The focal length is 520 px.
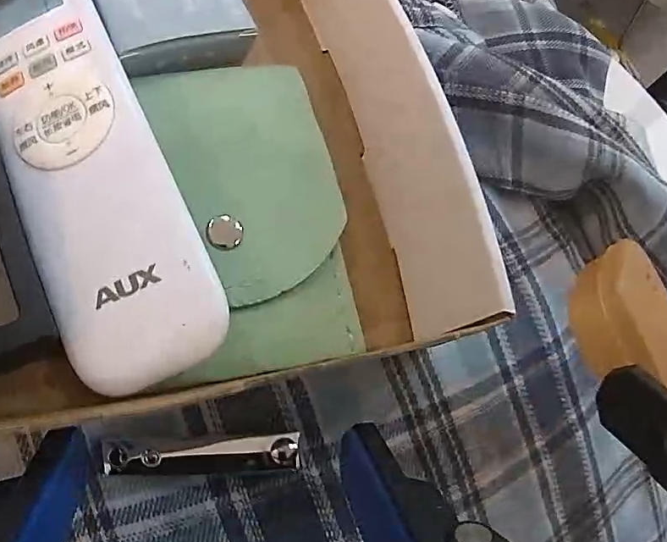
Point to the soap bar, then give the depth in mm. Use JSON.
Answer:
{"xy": [631, 308], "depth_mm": 121}

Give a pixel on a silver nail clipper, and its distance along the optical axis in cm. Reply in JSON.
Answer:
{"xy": [201, 453], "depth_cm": 11.9}

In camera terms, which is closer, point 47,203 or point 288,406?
point 47,203

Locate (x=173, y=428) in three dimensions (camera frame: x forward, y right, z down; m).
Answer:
(0.123, -0.040, 0.040)

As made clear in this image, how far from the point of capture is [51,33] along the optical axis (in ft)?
0.404

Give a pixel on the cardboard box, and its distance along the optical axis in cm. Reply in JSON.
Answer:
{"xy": [393, 82], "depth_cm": 15.6}

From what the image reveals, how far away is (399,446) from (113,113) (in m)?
0.121

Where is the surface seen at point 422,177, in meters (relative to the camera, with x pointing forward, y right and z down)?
(0.150, 0.027, -0.027)

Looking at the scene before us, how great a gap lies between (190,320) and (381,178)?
0.275ft

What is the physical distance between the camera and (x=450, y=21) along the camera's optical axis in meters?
0.212

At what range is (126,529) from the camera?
0.357ft

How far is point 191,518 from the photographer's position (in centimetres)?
11.6

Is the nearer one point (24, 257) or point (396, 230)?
point (24, 257)

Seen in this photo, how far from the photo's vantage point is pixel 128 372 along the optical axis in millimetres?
108

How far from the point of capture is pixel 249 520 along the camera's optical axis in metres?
0.122

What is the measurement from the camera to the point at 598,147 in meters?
0.177

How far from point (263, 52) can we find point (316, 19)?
3.0 cm

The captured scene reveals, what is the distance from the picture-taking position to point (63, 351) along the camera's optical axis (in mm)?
114

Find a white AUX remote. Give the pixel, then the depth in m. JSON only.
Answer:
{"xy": [88, 174], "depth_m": 0.115}

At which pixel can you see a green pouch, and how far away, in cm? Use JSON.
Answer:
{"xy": [257, 198], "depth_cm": 14.5}

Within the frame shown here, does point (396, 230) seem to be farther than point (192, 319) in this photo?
Yes

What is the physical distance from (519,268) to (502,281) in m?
0.066
